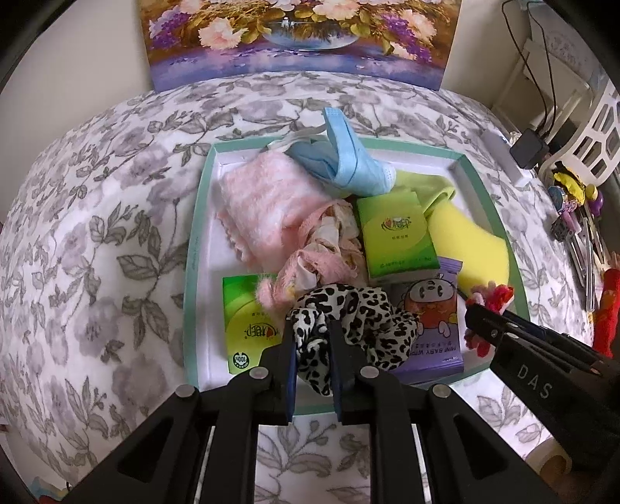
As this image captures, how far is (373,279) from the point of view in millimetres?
146

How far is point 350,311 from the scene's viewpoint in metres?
0.128

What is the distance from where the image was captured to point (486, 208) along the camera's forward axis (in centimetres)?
20.9

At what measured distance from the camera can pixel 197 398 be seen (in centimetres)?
6.1

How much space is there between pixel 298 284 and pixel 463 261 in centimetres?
13.6

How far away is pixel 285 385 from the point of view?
0.072 meters

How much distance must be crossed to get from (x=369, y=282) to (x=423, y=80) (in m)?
0.484

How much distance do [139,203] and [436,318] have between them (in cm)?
30.4

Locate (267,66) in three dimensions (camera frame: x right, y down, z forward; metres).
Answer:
(-0.077, -0.368, 0.318)

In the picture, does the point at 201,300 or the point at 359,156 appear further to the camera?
the point at 201,300

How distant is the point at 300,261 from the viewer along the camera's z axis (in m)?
0.127

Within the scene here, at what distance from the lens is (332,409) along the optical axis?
5.06 inches

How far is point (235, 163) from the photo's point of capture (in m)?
0.226

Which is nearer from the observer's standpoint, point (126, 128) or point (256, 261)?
point (256, 261)

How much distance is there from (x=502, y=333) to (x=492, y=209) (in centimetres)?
17.3

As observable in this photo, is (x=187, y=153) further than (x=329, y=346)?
Yes

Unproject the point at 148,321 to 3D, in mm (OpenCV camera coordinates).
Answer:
(-136, 47, 165)

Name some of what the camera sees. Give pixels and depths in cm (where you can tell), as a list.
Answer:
- fluffy pink cloth (267, 209): 15.0 cm
- leopard scrunchie (364, 322): 12.5 cm
- plush flowered blanket (97, 233)
- shiny purple wipes pack (430, 322): 15.1 cm
- crumpled blue face mask (349, 163): 14.2 cm
- tray (196, 248): 16.9 cm
